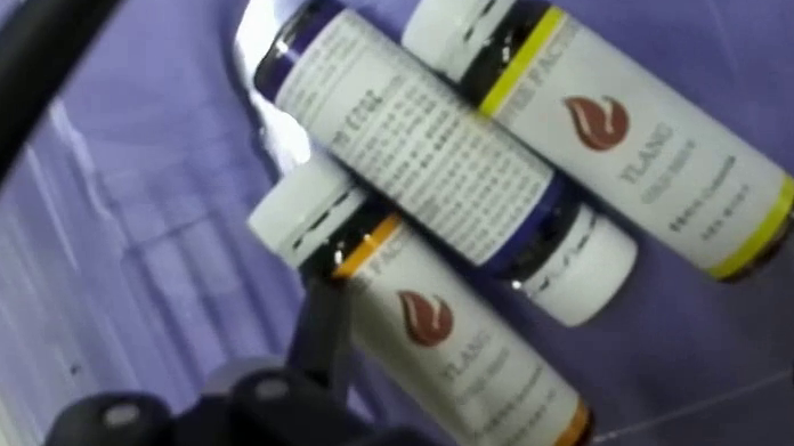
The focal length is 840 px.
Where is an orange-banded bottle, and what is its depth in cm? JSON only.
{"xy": [443, 342], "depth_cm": 15.6}
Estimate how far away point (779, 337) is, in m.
0.177
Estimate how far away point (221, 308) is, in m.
0.188
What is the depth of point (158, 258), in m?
0.187
